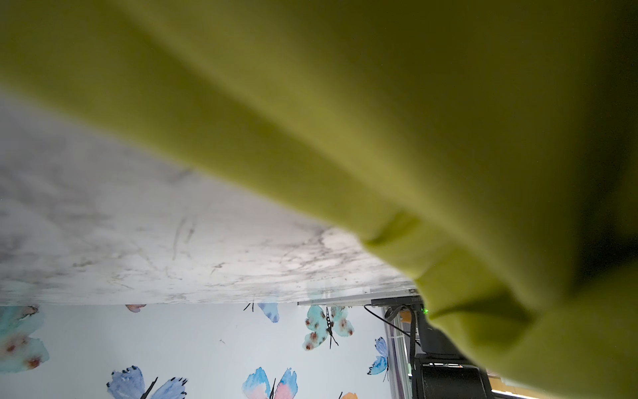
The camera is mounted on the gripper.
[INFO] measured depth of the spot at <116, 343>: 414 millimetres
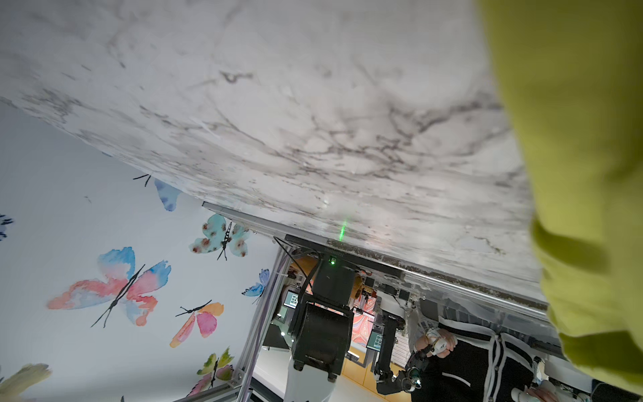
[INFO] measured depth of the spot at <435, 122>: 40 millimetres
